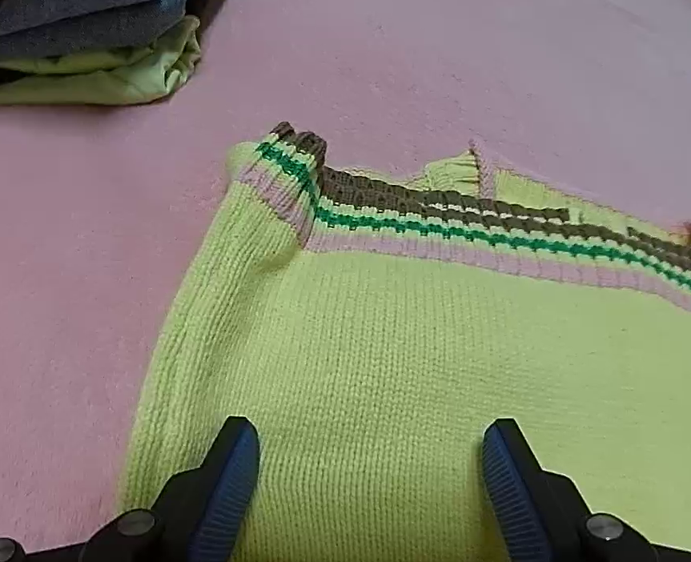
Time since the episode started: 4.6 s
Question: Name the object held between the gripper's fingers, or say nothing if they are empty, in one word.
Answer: Nothing

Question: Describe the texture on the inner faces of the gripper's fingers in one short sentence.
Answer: The inner faces have fine parallel ridges.

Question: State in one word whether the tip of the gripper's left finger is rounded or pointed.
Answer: Rounded

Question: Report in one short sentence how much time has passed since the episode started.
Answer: 4.6 s have passed since the episode started.

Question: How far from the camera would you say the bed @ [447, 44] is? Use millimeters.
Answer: 254 millimetres

